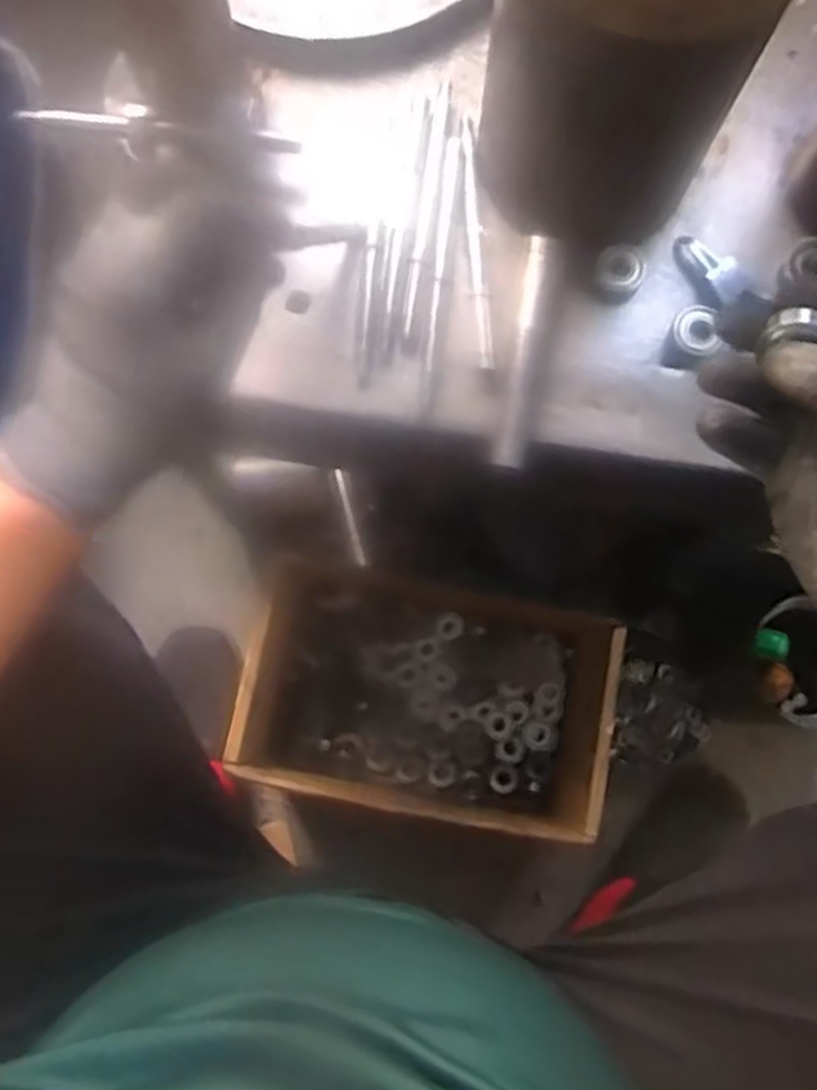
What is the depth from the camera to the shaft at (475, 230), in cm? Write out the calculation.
Edge pixels: (463, 120), (487, 373)
Physical span across the view: about 15.0 cm
Apparent span = sqrt((487 - 463)^2 + (373 - 120)^2) = 254 px
Focal length: about 860 px
Distance from the camera = focal length * physical span / apparent span = 860 * 15.0 / 254 = 50.8 cm
